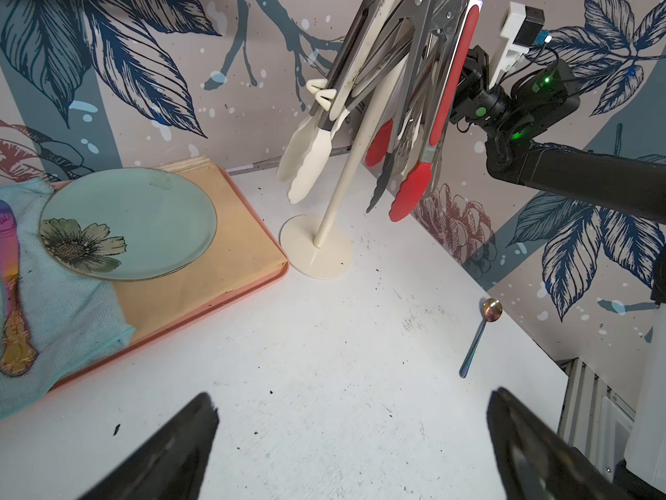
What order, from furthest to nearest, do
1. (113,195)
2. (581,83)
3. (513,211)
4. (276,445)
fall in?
(513,211) > (581,83) > (113,195) > (276,445)

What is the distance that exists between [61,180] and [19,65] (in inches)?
5.58

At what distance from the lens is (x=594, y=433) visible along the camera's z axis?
49.6cm

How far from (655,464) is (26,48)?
0.813 m

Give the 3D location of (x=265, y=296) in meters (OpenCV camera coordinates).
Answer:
(-0.100, 0.065, 0.433)

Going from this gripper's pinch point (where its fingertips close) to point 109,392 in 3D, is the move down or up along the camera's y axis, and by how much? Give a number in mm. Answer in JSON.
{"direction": "down", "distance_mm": 90}

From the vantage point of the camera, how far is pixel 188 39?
423 mm

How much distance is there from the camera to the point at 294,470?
32.0 centimetres

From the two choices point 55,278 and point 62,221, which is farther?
point 62,221

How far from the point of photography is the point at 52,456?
0.882ft

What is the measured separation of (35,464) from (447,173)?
2.542 feet

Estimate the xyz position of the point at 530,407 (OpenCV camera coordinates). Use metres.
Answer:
(0.350, 0.260, 0.482)

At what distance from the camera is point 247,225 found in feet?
1.598

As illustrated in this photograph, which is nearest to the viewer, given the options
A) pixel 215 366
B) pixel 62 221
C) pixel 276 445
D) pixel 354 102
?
pixel 354 102

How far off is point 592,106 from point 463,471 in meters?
0.592

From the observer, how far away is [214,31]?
43.6 cm

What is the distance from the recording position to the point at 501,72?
395 mm

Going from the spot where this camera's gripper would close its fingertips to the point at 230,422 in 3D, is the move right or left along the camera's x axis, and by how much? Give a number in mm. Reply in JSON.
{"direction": "left", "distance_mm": 120}

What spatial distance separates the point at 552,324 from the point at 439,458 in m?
0.446

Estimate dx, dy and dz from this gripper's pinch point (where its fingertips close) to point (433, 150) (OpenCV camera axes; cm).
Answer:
(11.0, -15.5, 21.6)

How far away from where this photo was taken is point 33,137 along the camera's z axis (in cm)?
38.1

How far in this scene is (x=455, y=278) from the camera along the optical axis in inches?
24.35

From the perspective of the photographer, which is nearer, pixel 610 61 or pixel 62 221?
pixel 62 221

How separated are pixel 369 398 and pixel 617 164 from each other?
421 millimetres

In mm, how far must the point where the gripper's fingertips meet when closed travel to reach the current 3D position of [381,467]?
331

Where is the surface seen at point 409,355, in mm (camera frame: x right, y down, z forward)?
(127, 161, 459)

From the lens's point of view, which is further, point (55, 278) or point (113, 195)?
point (113, 195)
